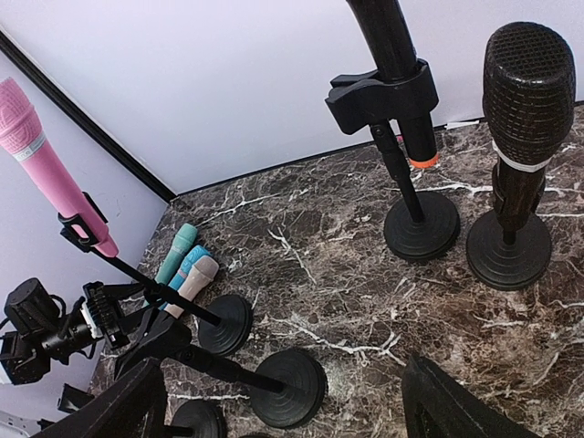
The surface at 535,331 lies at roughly 24 cm from the camera.
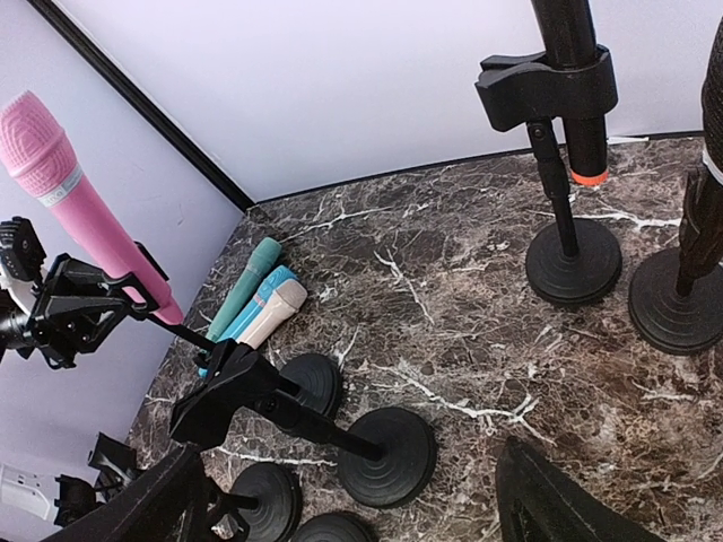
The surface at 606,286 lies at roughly 33 cm from the camera.
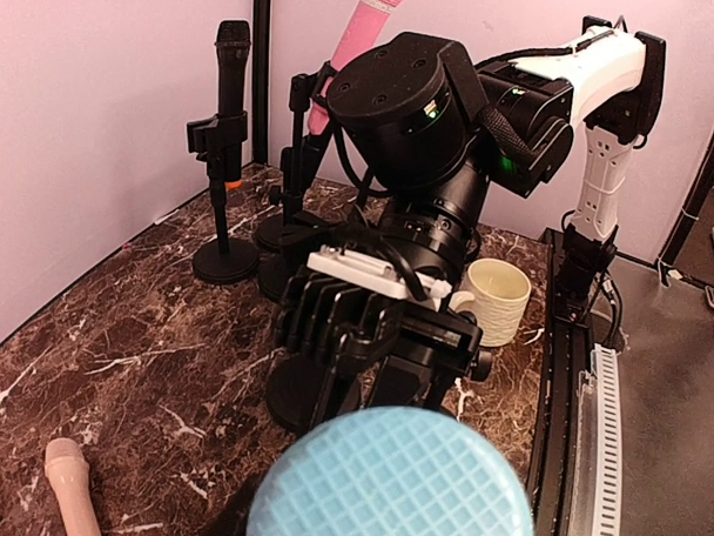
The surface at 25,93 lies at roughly 39 cm from the camera.
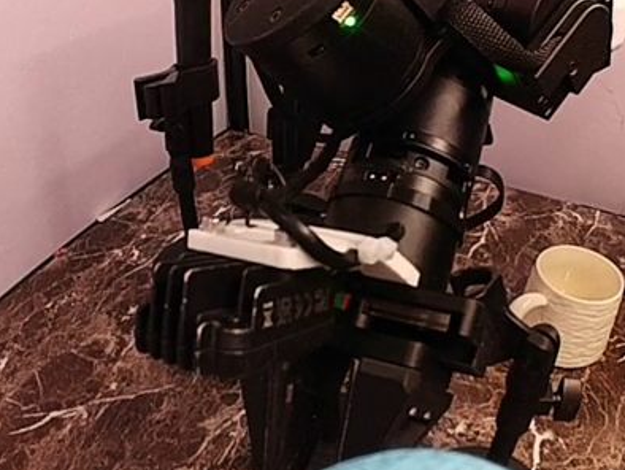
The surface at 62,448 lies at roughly 42 cm from the camera.
